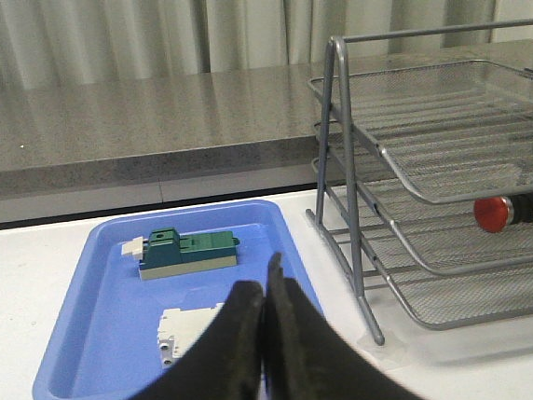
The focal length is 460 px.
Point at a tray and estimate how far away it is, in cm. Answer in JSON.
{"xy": [102, 353], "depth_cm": 45.5}
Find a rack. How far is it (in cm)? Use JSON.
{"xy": [457, 132], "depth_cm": 51.4}
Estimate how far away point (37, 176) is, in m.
0.685
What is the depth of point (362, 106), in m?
0.611
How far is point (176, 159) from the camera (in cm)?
70.6
